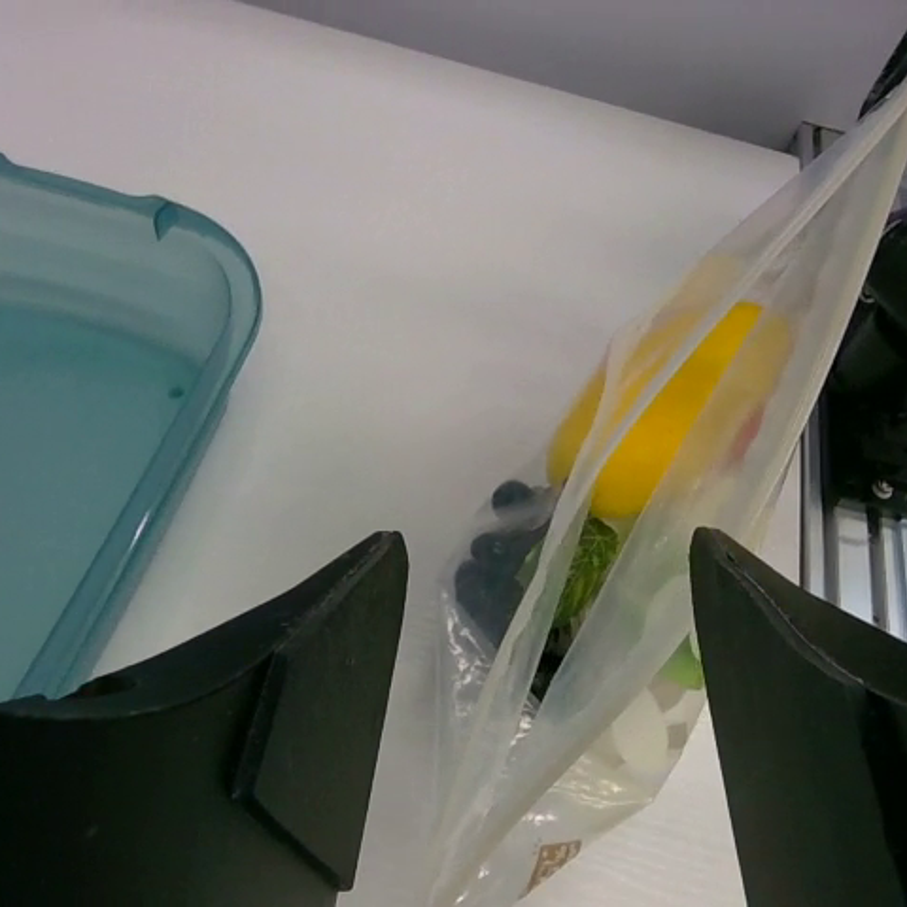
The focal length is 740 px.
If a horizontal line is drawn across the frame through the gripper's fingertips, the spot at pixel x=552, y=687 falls below it.
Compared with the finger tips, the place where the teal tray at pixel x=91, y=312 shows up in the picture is higher.
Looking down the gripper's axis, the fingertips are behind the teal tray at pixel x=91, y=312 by 26.5 cm.
